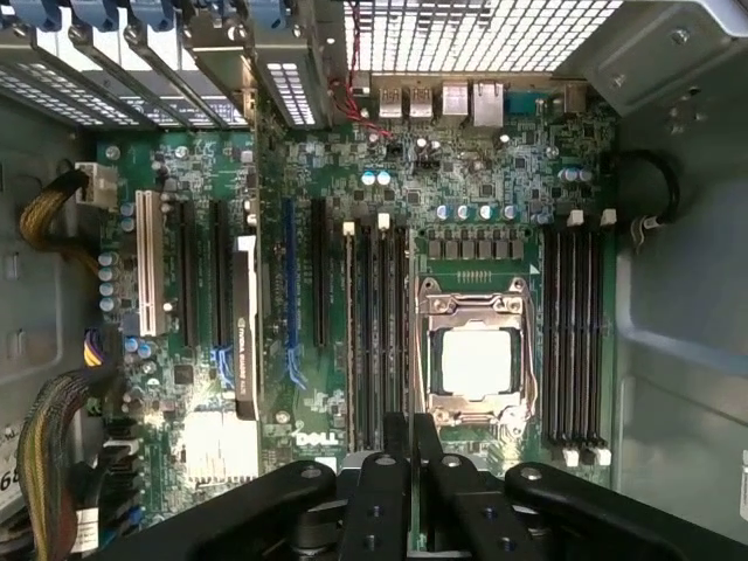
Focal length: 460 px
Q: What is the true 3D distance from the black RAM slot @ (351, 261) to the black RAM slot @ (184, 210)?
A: about 10.5 centimeters
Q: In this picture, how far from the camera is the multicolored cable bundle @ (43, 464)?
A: about 20.4 centimeters
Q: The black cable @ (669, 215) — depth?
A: about 24.4 centimeters
